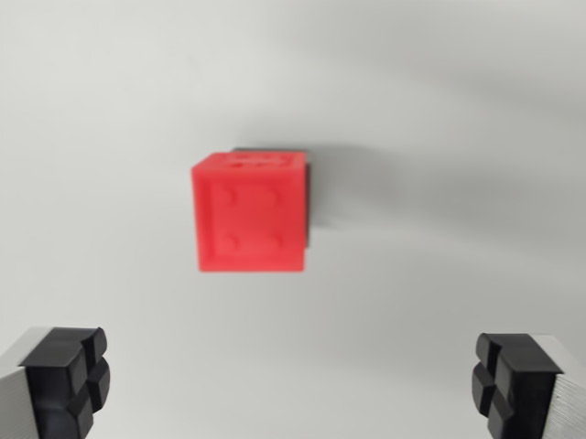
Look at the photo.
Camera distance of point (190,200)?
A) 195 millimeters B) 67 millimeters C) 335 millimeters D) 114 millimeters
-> C) 335 millimeters
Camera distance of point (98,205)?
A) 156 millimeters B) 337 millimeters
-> B) 337 millimeters
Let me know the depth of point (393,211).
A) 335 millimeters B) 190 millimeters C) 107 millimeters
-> A) 335 millimeters
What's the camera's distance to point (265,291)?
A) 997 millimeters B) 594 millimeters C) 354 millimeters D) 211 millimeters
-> C) 354 millimeters
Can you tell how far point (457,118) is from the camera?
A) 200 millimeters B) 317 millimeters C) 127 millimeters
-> B) 317 millimeters
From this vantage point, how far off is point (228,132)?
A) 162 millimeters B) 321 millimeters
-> B) 321 millimeters
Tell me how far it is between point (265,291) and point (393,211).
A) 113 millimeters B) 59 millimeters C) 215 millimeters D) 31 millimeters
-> A) 113 millimeters
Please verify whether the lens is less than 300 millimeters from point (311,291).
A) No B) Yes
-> A) No
